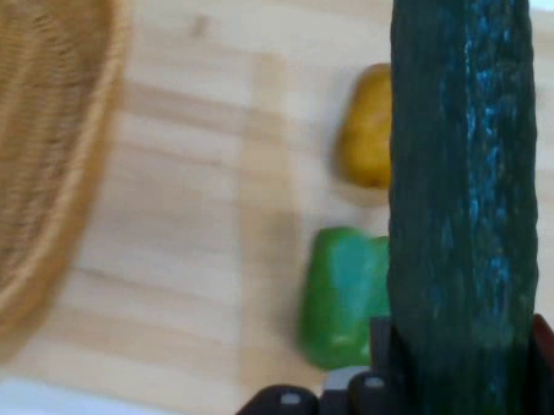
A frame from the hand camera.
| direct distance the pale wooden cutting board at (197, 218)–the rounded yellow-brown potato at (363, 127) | 12.1 cm. |
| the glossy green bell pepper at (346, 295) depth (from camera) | 39.2 cm. |
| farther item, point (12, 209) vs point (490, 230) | Point (12, 209). |
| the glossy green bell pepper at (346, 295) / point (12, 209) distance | 22.6 cm. |
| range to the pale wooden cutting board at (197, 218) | 48.2 cm. |
